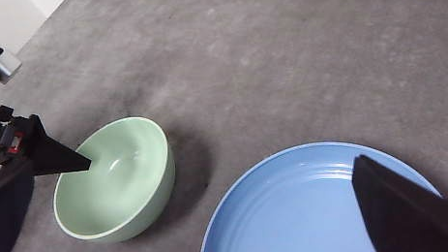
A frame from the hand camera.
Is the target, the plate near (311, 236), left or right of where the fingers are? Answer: right
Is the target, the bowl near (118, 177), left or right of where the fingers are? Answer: left
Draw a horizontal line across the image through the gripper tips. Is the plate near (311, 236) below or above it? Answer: below
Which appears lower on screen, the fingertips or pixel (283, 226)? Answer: pixel (283, 226)
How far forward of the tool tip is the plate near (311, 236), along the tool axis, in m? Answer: 0.187
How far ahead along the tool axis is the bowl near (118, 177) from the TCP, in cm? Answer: 32.5
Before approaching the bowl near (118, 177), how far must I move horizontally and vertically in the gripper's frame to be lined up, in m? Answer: left 0.087 / down 0.235
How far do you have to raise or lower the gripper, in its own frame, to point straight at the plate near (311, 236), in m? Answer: down 0.195
